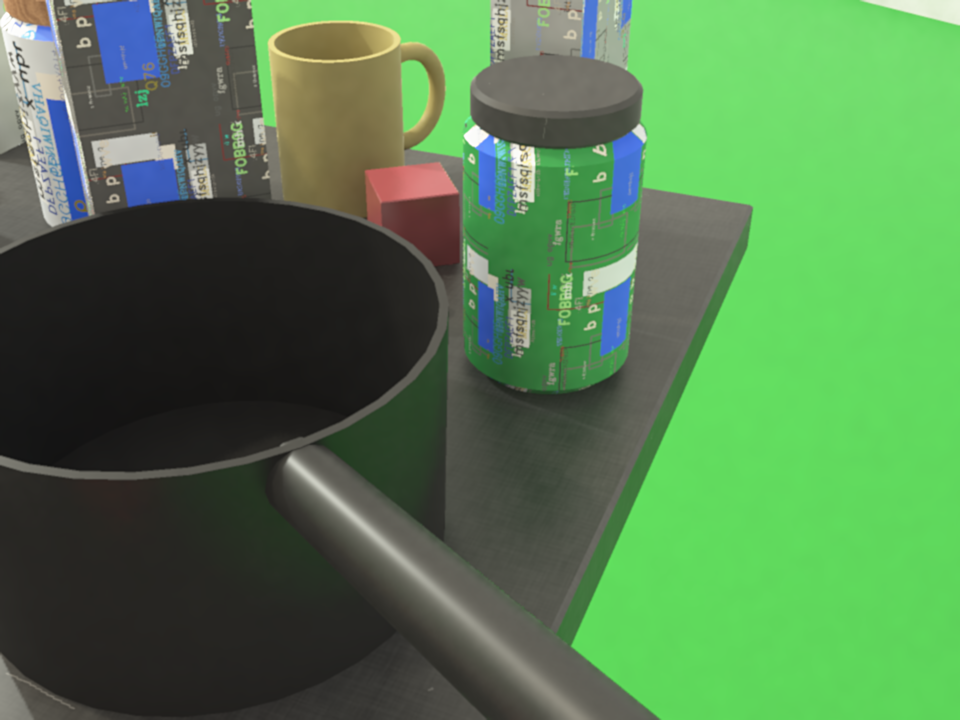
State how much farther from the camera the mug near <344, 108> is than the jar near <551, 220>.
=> About 6.2 inches
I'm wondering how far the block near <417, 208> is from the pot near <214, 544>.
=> About 11.3 inches
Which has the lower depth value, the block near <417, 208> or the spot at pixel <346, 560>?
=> The spot at pixel <346, 560>
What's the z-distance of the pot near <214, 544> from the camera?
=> About 12.4 inches
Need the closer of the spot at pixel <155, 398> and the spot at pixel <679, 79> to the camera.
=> The spot at pixel <155, 398>
